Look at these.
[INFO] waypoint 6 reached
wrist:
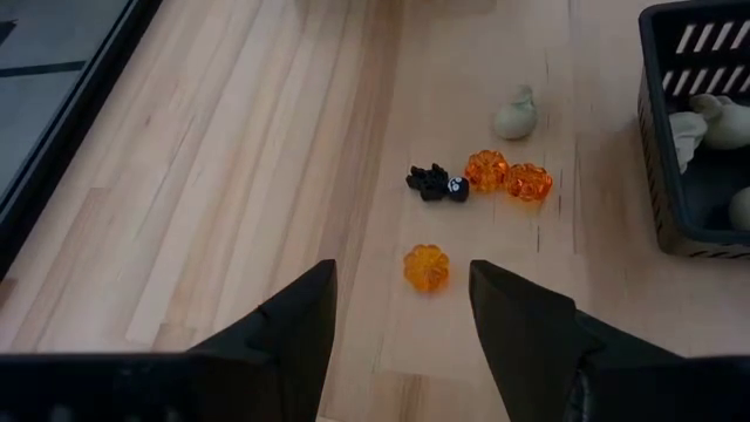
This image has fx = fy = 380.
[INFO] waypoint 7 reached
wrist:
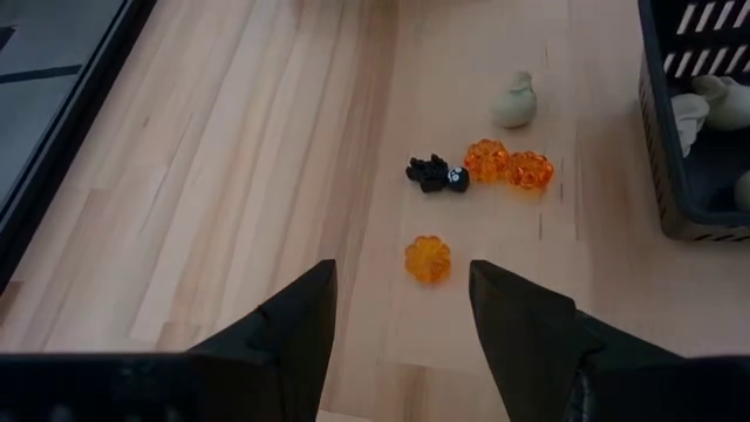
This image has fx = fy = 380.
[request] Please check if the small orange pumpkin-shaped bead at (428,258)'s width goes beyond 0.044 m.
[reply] no
